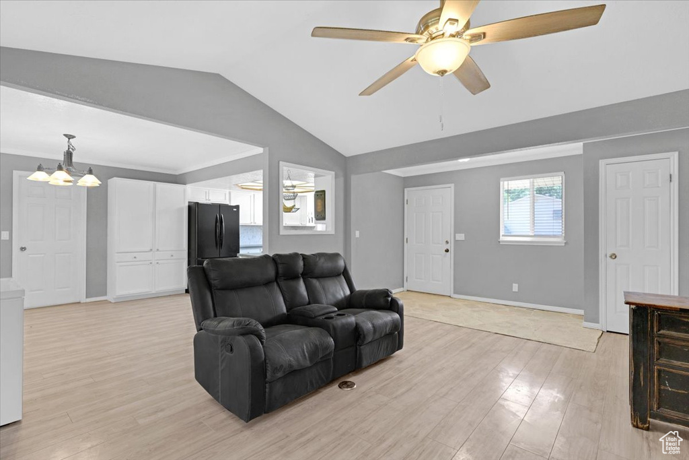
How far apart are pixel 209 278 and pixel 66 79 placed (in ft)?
5.94

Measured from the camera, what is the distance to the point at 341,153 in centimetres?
502

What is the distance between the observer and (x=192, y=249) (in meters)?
6.38

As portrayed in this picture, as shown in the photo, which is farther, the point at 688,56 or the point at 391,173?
the point at 391,173

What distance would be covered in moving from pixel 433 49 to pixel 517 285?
4.71m

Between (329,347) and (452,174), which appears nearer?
(329,347)

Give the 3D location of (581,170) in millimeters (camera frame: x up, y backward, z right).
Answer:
(843, -4781, 3376)

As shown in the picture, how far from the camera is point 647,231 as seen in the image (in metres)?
3.73

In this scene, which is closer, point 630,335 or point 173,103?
point 630,335

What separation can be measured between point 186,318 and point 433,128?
413cm

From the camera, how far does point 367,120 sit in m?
3.99

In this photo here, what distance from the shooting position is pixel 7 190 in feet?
16.2

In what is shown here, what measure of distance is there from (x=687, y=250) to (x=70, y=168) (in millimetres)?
7158

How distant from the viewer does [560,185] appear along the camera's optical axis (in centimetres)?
498

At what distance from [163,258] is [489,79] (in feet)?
19.5

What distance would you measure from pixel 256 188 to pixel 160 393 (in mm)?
5083

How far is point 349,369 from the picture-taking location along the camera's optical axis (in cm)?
278

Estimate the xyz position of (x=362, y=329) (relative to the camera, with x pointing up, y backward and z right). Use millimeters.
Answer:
(-827, -2809, 149)

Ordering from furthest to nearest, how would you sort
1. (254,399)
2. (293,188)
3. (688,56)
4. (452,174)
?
1. (452,174)
2. (293,188)
3. (688,56)
4. (254,399)

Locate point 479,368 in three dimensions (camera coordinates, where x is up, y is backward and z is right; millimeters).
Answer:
(-1224, -2967, 1192)

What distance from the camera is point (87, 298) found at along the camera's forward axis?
5.65m

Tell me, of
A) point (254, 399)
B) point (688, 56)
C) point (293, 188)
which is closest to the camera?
point (254, 399)

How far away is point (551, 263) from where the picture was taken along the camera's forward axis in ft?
16.5
